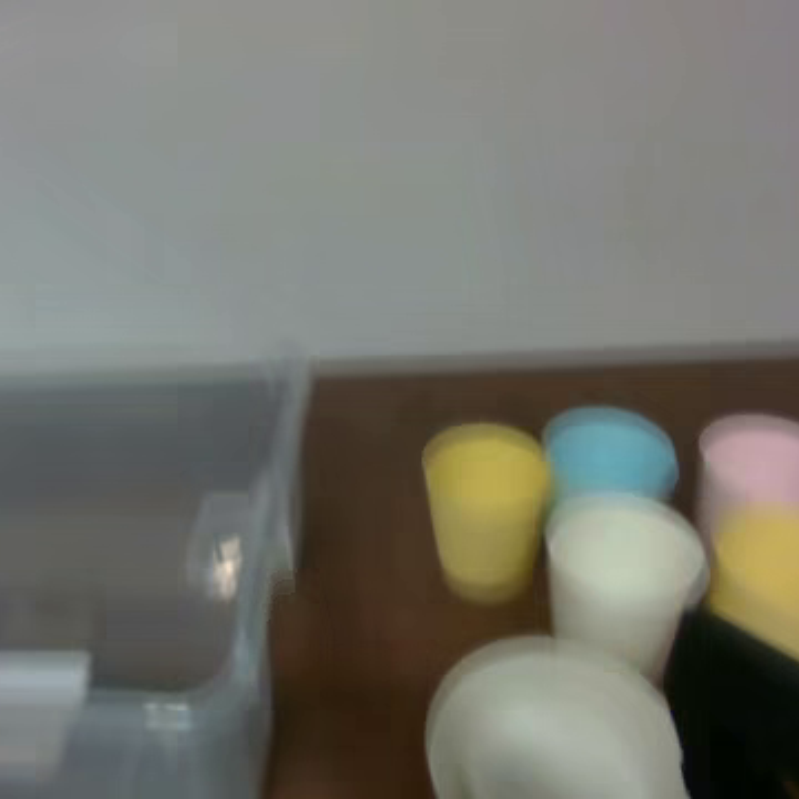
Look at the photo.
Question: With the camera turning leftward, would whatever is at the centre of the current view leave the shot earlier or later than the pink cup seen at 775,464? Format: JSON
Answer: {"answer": "later"}

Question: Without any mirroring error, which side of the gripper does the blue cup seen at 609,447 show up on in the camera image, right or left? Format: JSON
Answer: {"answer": "right"}

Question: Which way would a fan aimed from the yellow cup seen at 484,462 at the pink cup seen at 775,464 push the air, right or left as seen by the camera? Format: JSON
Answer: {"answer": "right"}

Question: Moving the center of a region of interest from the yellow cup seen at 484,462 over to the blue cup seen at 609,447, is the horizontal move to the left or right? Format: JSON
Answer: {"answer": "right"}

